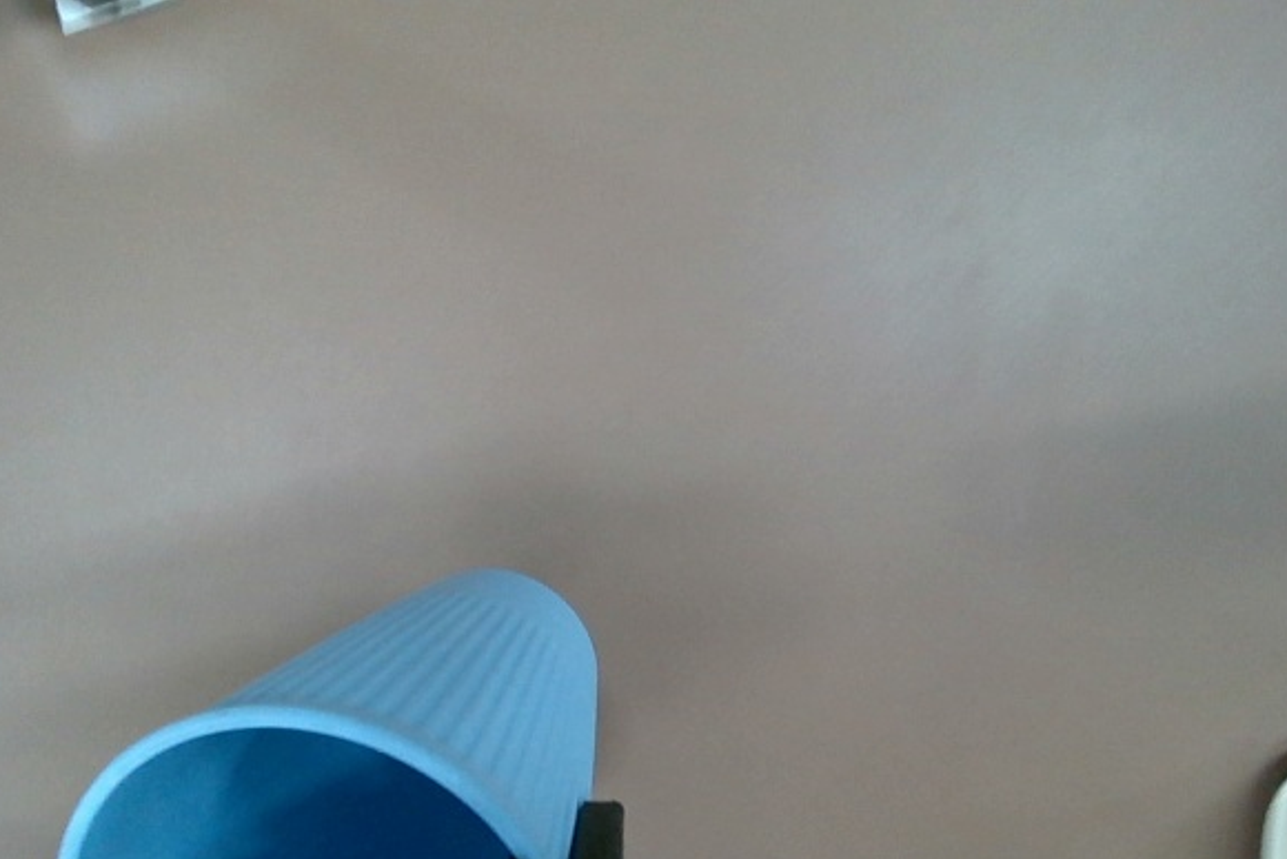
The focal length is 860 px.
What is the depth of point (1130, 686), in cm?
49.4
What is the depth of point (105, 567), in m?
0.592
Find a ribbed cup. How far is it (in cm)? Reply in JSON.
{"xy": [369, 784], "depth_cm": 19.3}
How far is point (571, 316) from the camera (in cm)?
50.6
